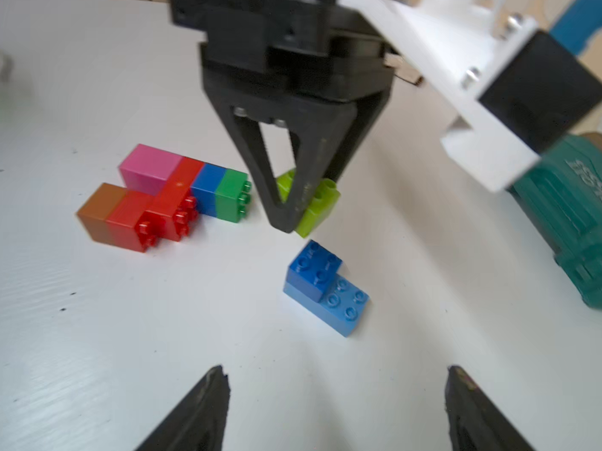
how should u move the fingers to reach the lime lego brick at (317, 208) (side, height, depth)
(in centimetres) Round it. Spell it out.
left by one centimetre / up by two centimetres / forward by nine centimetres
